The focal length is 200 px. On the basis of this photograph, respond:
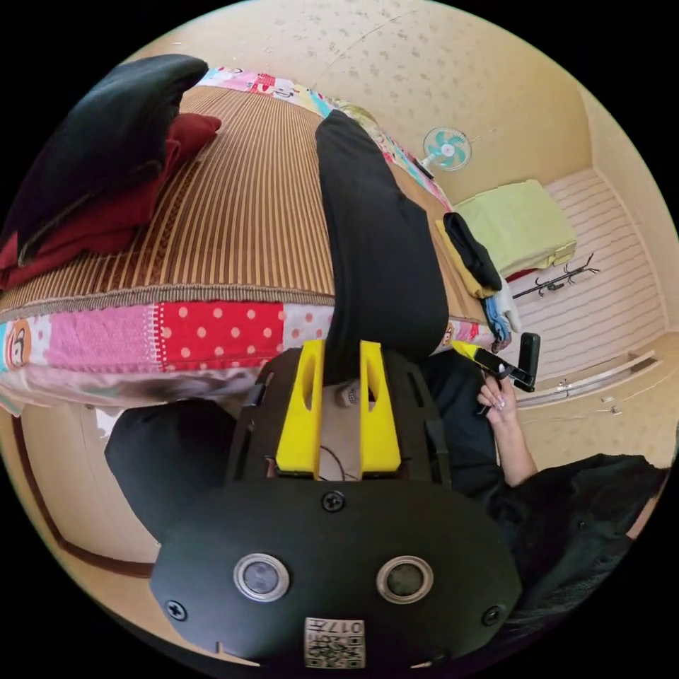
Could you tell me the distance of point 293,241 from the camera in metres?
0.256

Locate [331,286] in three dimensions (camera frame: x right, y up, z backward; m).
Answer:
(-0.016, 0.084, -0.274)

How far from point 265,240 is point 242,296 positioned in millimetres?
93

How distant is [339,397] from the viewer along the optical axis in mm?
935

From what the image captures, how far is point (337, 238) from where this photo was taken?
0.288m

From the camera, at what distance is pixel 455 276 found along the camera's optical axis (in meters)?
0.651

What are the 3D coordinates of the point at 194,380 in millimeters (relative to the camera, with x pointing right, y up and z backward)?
(-182, -41, -202)

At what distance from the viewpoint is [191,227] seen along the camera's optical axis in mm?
175

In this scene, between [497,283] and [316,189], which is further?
[497,283]

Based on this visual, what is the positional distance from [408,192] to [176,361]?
3.159 feet

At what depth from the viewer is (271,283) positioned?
0.726ft

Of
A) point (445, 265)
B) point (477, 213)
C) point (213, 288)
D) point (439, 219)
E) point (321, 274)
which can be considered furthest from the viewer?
point (477, 213)

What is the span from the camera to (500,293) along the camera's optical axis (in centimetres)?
76.9

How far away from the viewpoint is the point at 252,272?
0.691ft

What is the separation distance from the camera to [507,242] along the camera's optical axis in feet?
5.106

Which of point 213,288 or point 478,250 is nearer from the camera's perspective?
point 213,288

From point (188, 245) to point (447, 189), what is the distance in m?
2.604

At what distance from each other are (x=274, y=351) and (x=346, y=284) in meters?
0.135

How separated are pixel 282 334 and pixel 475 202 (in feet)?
9.168

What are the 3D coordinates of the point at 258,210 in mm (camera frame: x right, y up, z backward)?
(-123, 199, -236)

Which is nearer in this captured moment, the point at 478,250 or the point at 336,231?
the point at 336,231

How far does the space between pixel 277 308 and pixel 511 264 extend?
2.521 m

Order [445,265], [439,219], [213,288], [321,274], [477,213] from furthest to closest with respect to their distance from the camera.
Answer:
[477,213], [439,219], [445,265], [321,274], [213,288]
